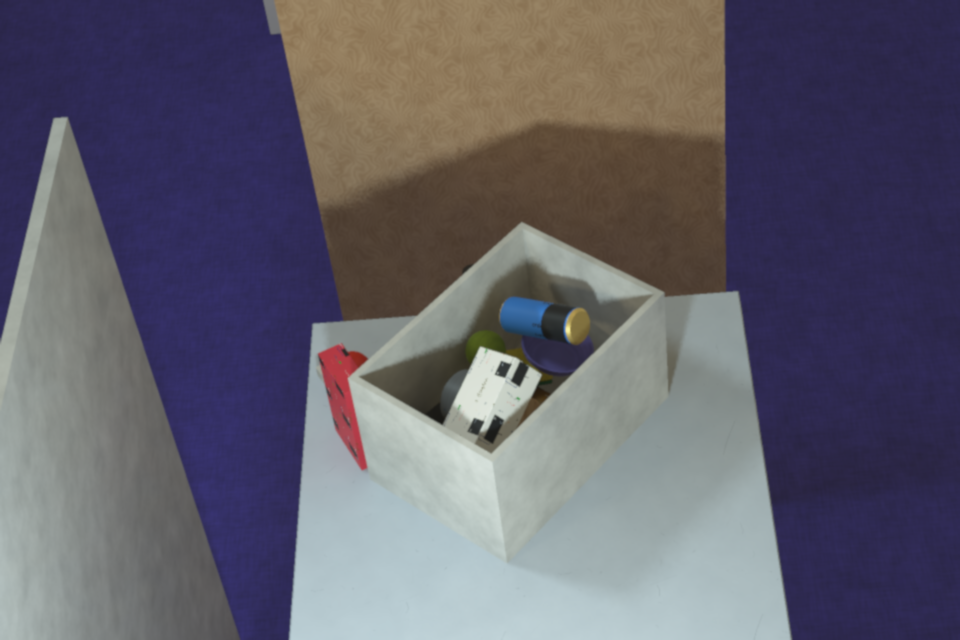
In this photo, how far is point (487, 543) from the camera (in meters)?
2.586

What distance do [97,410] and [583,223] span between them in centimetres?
94.8

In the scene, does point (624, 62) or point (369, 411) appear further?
point (624, 62)

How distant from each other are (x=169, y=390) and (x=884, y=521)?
159.7 cm

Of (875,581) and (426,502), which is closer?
(426,502)

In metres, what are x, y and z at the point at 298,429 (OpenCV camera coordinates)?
(-0.397, 0.239, 4.063)

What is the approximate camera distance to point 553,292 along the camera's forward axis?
9.138ft

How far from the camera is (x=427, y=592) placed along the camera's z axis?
256.3cm

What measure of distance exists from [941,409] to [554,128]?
1308 mm

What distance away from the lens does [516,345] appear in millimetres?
2866

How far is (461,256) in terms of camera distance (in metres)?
3.274

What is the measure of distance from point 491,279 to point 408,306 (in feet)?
2.141

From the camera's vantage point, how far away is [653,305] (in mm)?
2604

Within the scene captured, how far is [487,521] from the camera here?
8.346ft

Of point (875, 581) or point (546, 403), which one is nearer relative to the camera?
point (546, 403)

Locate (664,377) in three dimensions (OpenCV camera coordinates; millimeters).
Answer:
(271, 85, 2731)

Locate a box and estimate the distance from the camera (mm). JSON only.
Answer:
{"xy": [492, 399], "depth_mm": 2498}

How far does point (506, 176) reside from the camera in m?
3.141
